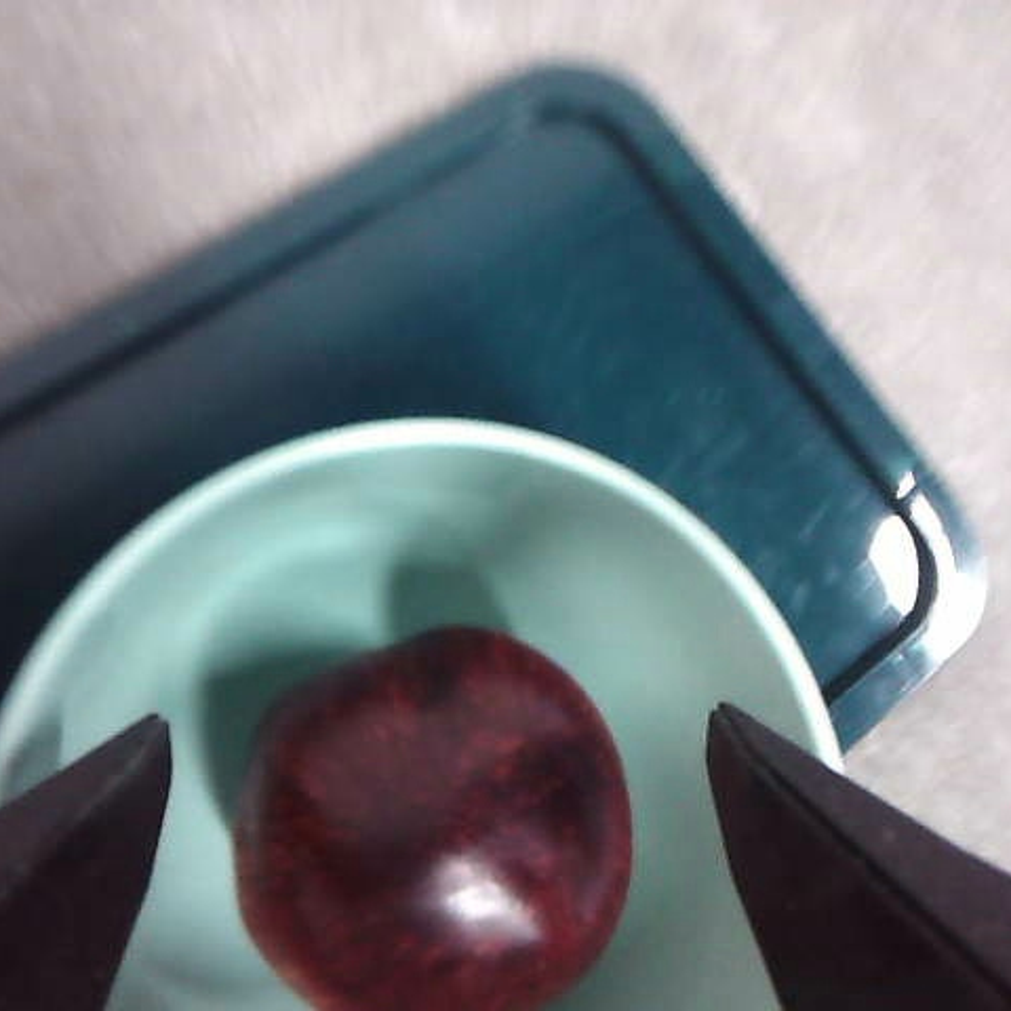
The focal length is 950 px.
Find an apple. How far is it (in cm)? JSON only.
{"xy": [434, 837], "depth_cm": 13.0}
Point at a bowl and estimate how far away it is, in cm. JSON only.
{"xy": [340, 542], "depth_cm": 18.7}
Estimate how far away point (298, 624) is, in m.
0.190
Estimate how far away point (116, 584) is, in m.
0.139
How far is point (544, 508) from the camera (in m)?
0.172
